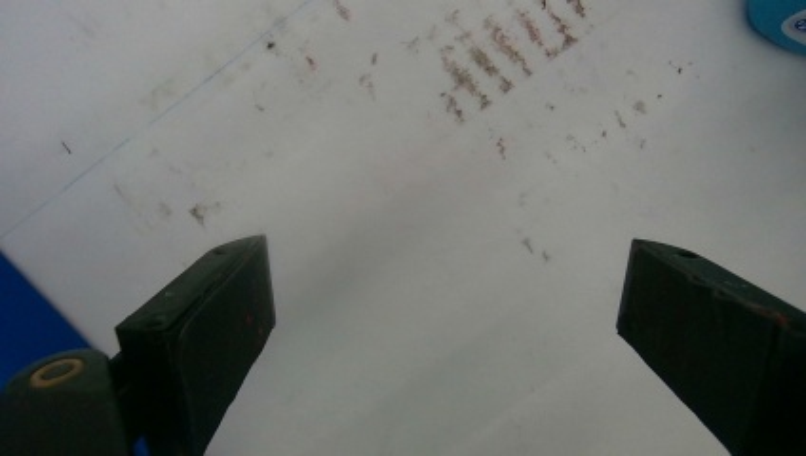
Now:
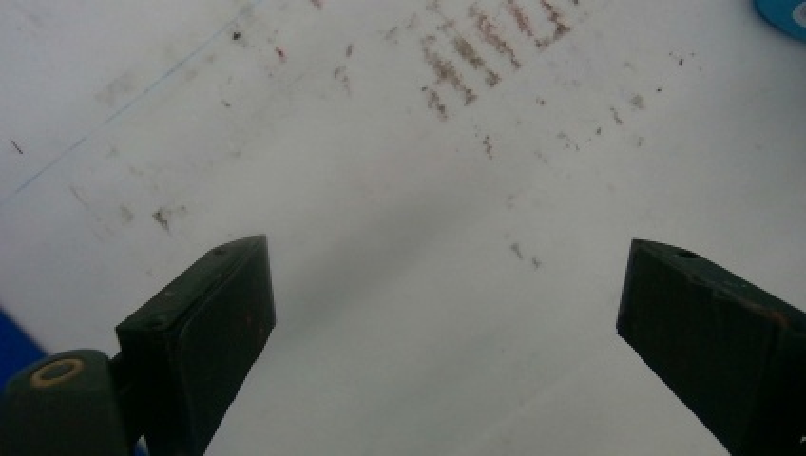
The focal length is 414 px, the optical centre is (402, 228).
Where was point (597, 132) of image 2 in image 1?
[603, 134]
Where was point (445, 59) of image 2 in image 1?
[462, 67]
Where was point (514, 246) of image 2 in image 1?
[525, 240]
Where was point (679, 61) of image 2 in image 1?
[678, 70]
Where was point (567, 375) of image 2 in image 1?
[575, 364]
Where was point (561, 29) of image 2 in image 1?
[569, 40]
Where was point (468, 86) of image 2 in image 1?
[483, 92]
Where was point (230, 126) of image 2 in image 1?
[263, 128]
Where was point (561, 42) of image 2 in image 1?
[569, 52]
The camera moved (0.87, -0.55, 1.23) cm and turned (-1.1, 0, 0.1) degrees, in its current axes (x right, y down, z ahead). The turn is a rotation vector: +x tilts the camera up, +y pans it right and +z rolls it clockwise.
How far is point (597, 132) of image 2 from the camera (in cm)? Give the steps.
In image 1: (603, 134)
Lens distortion: small
Without the rotation = (603, 134) rotated by (1.1, 0, -0.1) degrees = (604, 125)
Shift in x = 604 − 597 = 7 px, too small to triangulate
Estimated depth ≈ 17.4 cm
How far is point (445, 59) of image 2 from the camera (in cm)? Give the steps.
In image 1: (462, 67)
Lens distortion: small
Without the rotation = (462, 67) rotated by (1.1, 0, -0.1) degrees = (462, 58)
Shift in x = 462 − 445 = 17 px
Pixels from centre = 462 − 402 = 60 px
Depth = (focal length × move right − pixels from centre × move ahead) ÷ shift = (414 × 0.87 − 60 × 1.23) ÷ 17 = (360.18 − 73.8) ÷ 17 = 286.38 ÷ 17 = 16.8 cm
